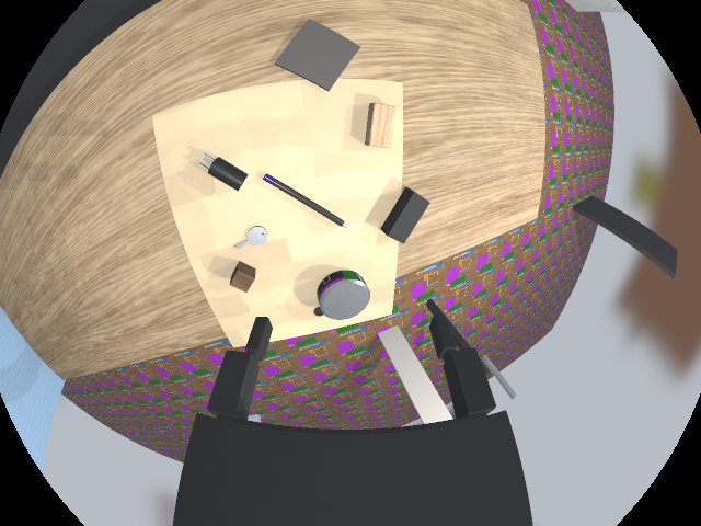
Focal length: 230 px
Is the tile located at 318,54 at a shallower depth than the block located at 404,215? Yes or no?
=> Yes
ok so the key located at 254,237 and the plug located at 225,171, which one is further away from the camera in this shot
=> The more distant is the key.
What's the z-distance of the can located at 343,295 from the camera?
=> 35.9 cm, roughly.
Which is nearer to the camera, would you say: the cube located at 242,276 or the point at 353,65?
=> The point at 353,65, I think.
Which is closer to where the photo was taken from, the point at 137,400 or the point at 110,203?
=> The closer one is the point at 110,203.
